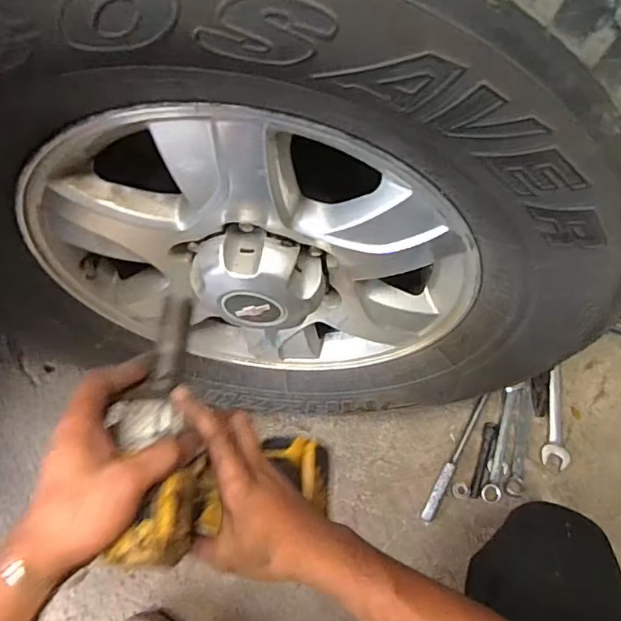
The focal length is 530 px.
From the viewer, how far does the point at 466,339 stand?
0.58 meters

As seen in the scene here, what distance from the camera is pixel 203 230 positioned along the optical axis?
524 millimetres

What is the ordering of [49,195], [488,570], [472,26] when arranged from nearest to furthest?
[472,26] → [49,195] → [488,570]

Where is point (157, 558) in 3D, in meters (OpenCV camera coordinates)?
(-0.101, 0.168, 0.344)

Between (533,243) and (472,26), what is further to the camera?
(533,243)

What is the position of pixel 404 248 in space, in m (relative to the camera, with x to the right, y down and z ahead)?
(0.084, -0.052, 0.458)

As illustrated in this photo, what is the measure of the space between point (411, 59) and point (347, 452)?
0.70m

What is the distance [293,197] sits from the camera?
0.45 meters

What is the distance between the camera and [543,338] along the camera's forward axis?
0.51 metres

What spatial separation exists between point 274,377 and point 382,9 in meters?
0.55

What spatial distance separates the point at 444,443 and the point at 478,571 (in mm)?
329

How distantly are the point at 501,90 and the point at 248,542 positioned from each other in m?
0.33

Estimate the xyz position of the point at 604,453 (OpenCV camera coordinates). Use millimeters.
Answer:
(495, 242, 830)

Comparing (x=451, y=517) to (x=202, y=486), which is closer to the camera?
(x=202, y=486)

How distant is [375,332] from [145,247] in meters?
0.26

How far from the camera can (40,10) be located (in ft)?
0.91

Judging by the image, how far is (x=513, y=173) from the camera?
329 millimetres

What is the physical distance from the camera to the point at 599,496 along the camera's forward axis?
804 millimetres

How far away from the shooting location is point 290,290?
504 mm

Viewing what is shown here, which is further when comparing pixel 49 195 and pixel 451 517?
pixel 451 517

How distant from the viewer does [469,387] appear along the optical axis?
64.1cm

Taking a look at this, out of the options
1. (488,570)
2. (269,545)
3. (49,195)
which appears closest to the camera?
(269,545)

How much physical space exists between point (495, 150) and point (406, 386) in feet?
1.38
